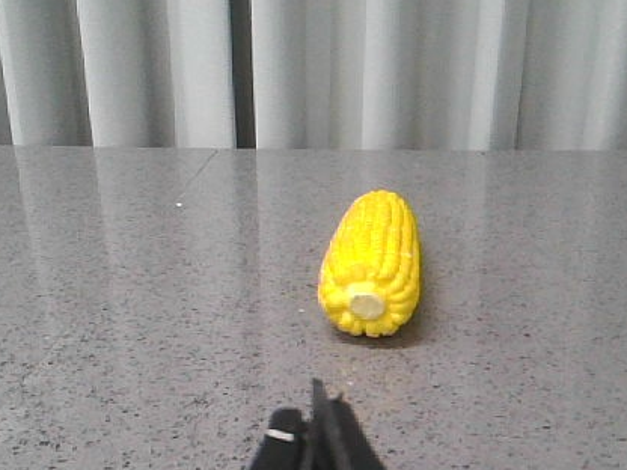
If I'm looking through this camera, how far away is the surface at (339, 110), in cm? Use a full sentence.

Along the camera's viewing axis, the surface at (339, 110) is 75.0 cm out.

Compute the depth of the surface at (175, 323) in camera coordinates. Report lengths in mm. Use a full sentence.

The camera sees the surface at (175, 323) at a depth of 387 mm.

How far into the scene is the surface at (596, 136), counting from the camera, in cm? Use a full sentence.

The camera is separated from the surface at (596, 136) by 74.5 cm.

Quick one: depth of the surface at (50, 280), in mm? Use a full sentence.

From where the picture was taken, the surface at (50, 280) is about 439 mm away.

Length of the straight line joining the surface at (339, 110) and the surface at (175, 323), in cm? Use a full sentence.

The distance of the surface at (339, 110) from the surface at (175, 323) is about 41.3 cm.

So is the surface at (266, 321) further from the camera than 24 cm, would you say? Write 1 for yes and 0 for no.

1

